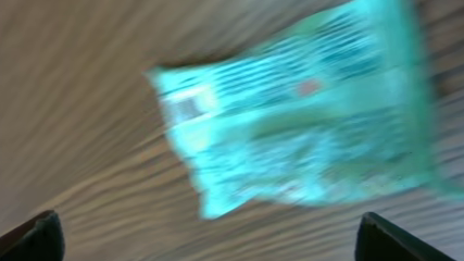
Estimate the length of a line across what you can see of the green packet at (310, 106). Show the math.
Physical span ~ 13.2 cm
Endpoints: (171, 143), (426, 77)
Span in pixels = sqrt((426 - 171)**2 + (143 - 77)**2) = 263 px
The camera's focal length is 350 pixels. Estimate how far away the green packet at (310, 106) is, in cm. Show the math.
Depth = focal length * physical span / span in pixels = 350 * 13.2 / 263 = 17.6 cm
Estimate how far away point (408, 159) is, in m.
0.151
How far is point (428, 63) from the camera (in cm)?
13.5
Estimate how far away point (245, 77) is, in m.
0.168
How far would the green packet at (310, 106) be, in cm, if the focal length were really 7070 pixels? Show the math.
Depth = focal length * physical span / span in pixels = 7070 * 13.2 / 263 = 354.8 cm
